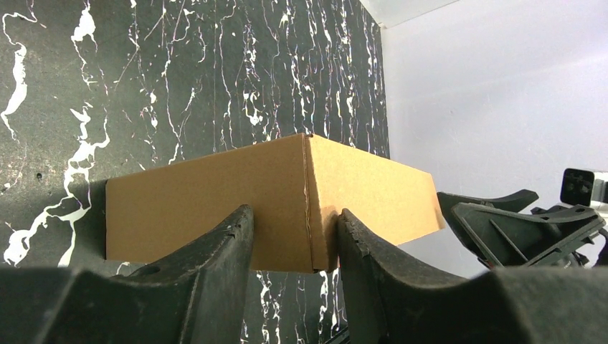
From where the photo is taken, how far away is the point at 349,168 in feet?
0.54

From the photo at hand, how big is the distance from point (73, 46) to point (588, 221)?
0.46m

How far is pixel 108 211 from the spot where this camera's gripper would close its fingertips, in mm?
154

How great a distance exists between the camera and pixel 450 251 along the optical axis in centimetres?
75.1

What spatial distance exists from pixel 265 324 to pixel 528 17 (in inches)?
33.92

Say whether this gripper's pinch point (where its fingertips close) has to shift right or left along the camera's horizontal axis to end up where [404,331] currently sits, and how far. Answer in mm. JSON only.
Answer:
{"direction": "right", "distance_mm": 23}

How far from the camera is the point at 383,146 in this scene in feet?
2.58

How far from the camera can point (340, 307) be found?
1.709ft

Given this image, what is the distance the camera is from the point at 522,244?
302mm

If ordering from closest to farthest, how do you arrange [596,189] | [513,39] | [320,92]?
1. [596,189]
2. [320,92]
3. [513,39]

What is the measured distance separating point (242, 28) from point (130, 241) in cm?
29.1

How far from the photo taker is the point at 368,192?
0.592 feet

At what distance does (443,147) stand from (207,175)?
75.1 centimetres

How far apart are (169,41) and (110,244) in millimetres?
191

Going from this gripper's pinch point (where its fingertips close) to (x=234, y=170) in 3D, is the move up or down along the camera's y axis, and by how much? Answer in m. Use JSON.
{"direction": "up", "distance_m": 0.020}

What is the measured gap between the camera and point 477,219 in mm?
307

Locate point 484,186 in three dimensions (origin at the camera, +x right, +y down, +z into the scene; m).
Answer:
(0.441, 0.028, 0.729)

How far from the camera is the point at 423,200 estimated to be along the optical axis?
11.51 inches

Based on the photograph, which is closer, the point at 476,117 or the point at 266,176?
the point at 266,176

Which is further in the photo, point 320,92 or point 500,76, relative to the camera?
point 500,76

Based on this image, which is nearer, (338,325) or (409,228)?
(409,228)

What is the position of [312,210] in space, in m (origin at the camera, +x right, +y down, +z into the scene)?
(0.006, 0.015, 0.133)

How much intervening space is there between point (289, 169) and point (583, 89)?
2.656 feet

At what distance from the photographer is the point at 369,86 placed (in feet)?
2.43

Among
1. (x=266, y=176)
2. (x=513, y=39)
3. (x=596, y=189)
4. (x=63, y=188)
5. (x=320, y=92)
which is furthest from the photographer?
(x=513, y=39)

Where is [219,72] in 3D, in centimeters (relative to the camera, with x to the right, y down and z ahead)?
(-8.7, -11.3, 34.1)

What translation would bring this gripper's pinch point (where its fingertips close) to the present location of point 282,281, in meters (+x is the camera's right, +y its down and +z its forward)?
(-0.018, 0.119, 0.248)
